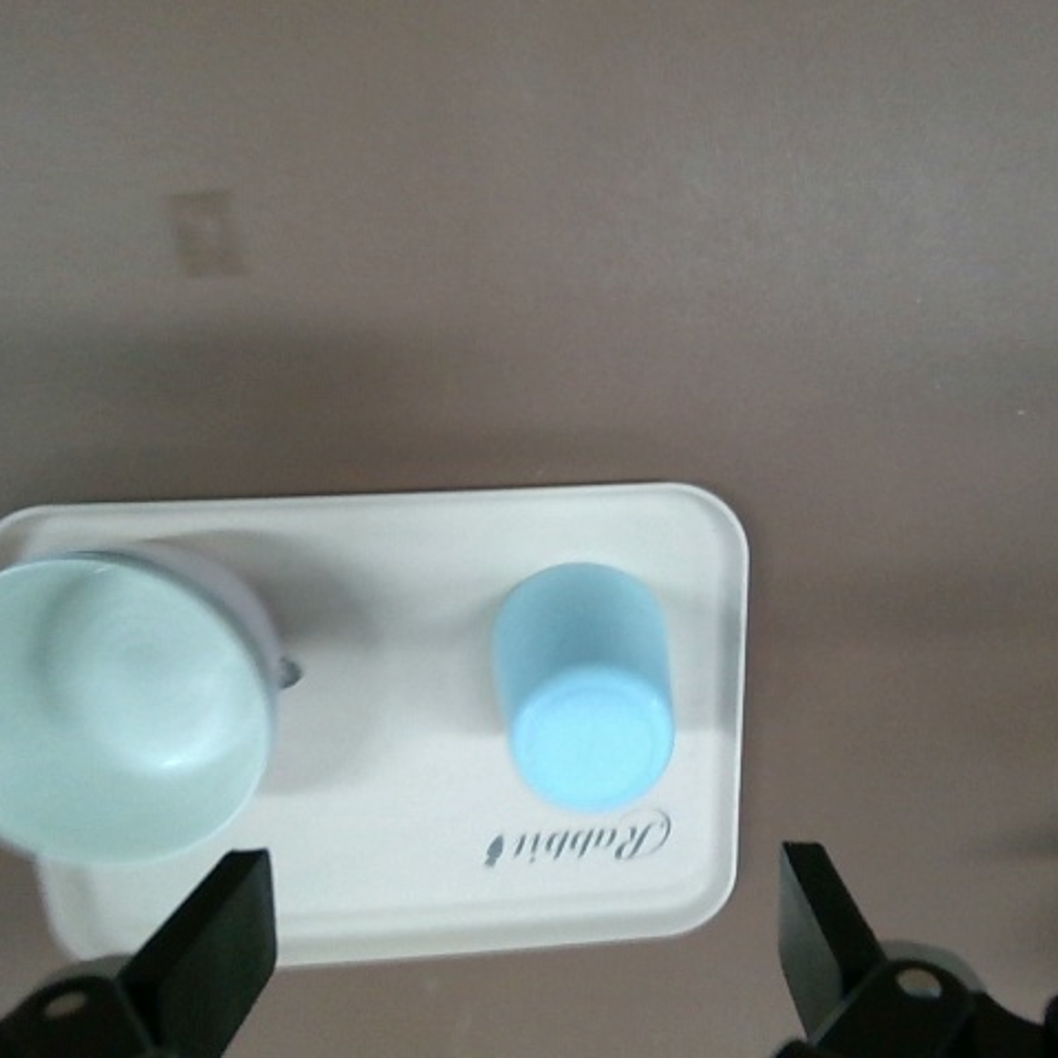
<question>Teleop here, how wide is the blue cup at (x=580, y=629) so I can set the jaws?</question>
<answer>2.3 inches</answer>
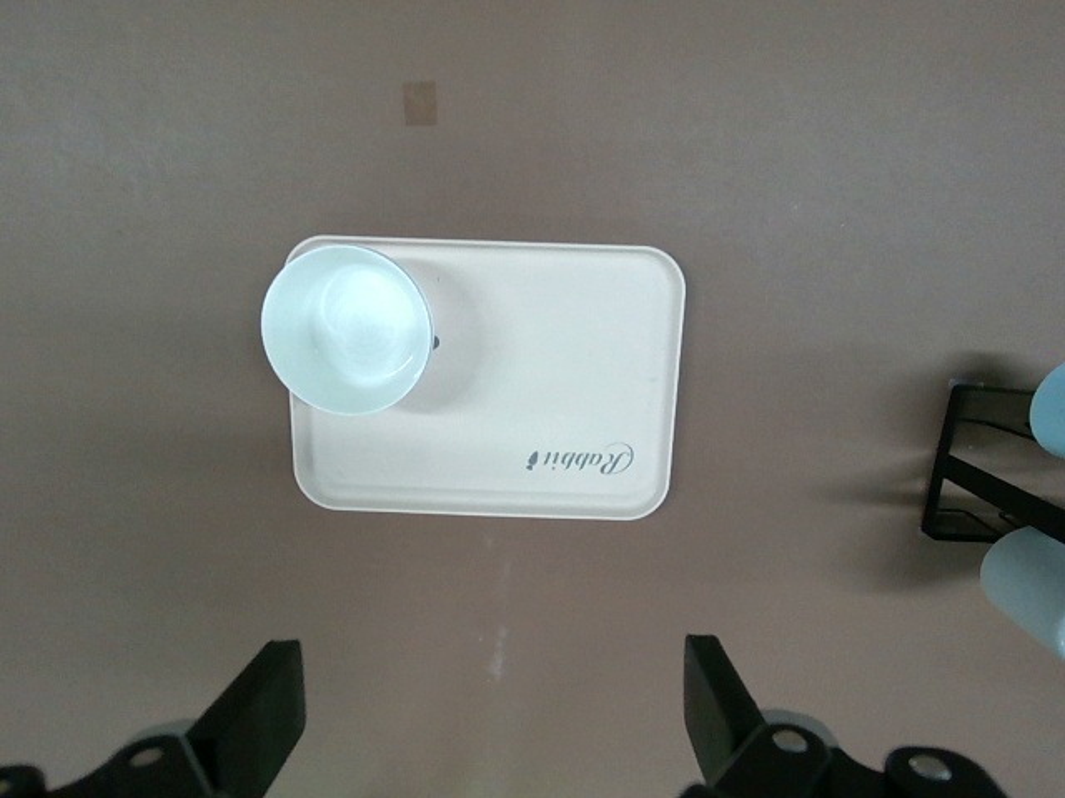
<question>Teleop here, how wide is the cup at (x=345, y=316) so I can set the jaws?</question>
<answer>4.6 inches</answer>
